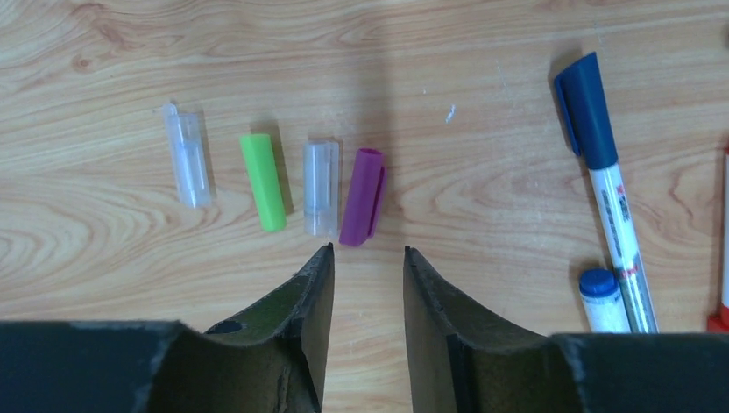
Give the depth of the point at (165, 89) relative to the camera. Answer in a sentence.
Answer:
The point at (165, 89) has a depth from the camera of 16.1 centimeters.
Where along the depth axis is the point at (162, 172), counting from the camera? Answer in a sentence.
Answer:
The point at (162, 172) lies at roughly 17.5 centimeters from the camera.
Compute the depth of the point at (160, 174) in camera coordinates. Answer in a sentence.
Answer:
As far as I can tell, the point at (160, 174) is 17.5 centimeters from the camera.
distance camera the point at (364, 190)
Answer in a sentence.
Answer:
Measured from the camera, the point at (364, 190) is 15.5 centimeters away.
